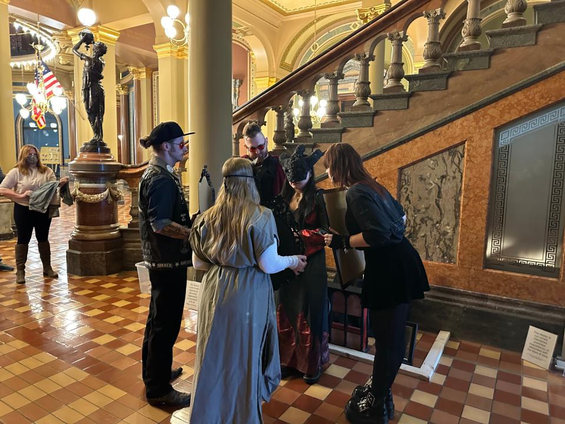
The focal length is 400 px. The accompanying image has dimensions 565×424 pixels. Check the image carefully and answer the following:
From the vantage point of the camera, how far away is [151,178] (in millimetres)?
2312

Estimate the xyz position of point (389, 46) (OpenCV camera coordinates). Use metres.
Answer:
(2.84, -4.36, 10.66)

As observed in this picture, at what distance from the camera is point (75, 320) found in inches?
150

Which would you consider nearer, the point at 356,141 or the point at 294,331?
the point at 294,331

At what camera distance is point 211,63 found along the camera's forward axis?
12.7 ft

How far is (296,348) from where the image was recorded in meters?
2.81

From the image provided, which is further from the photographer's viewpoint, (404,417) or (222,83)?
(222,83)

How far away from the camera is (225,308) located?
1883mm

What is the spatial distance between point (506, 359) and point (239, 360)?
2.40 metres

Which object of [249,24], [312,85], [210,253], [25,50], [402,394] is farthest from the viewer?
[25,50]

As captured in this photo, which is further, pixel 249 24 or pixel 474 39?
pixel 249 24

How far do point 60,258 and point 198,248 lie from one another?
513 cm

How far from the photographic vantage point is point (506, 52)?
10.6ft

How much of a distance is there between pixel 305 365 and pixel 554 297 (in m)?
2.09

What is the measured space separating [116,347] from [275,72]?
11627mm

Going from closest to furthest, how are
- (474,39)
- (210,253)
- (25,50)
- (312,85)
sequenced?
(210,253), (474,39), (312,85), (25,50)

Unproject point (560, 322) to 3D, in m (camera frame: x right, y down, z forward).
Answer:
(2.17, 0.86, 3.15)

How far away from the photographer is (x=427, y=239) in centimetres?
371

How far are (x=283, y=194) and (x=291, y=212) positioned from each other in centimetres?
21

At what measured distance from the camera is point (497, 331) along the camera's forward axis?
337cm

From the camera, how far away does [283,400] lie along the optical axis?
258 cm

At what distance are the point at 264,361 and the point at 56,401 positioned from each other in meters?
1.50

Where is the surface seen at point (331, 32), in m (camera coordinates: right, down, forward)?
(1.56, -5.73, 12.84)
